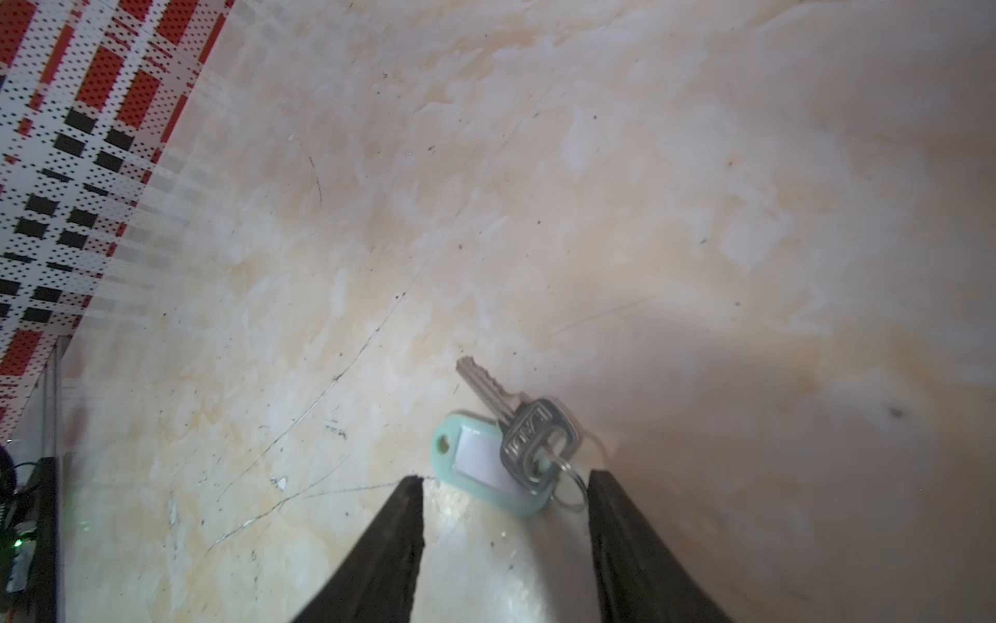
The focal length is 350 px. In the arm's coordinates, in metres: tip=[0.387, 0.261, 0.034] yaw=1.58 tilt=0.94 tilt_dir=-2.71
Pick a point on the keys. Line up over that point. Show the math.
Keys: pixel (530, 437)
Going straight down, the gripper lands at: (526, 496)
Offset right in the picture ≈ 0.004 m
Offset up in the picture ≈ 0.016 m
Picture right, in the arm's axes = (cos(yaw), sin(yaw)) = (cos(1.58), sin(1.58)) = (-0.009, 1.000)
Picture up, in the arm's axes = (-sin(yaw), cos(yaw)) = (-1.000, -0.009)
Move = offset right * picture right + offset up * picture up = 0.004 * (-0.009, 1.000) + 0.016 * (-1.000, -0.009) = (-0.016, 0.004) m
Target = tip + move = (0.387, 0.261) + (-0.016, 0.004) = (0.371, 0.265) m
Distance to move = sqrt((-0.016)^2 + 0.004^2) = 0.016 m
Lined up before moving (within 0.02 m)? 0.016 < 0.02, so yes
